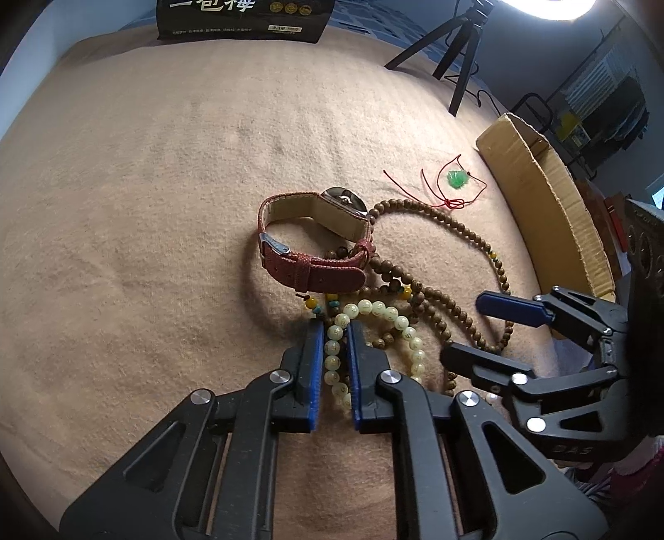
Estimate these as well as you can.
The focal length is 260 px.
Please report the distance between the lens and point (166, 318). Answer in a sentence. Seen from the camera, point (166, 318) lies at a depth of 10.3 centimetres.
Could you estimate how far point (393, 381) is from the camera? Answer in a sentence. From the viewpoint of this photo, point (393, 381) is 7.6 centimetres away.
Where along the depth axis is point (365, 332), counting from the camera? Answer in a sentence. The camera sees point (365, 332) at a depth of 13.1 centimetres.
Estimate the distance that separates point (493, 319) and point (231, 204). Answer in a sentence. The distance of point (493, 319) from point (231, 204) is about 19.8 centimetres.
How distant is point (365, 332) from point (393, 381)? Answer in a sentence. The distance from point (393, 381) to point (365, 332) is 5.5 centimetres.
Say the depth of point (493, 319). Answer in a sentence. Point (493, 319) is at a depth of 16.4 centimetres.
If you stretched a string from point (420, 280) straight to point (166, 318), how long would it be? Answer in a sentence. The actual distance between point (420, 280) and point (166, 318) is close to 14.6 centimetres.
